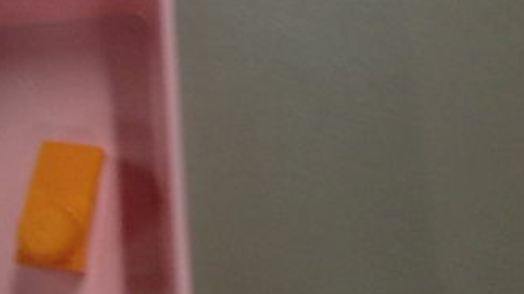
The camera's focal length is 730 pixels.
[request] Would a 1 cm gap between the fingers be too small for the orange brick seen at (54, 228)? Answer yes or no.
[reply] yes
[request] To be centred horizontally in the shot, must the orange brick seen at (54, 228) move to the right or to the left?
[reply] right
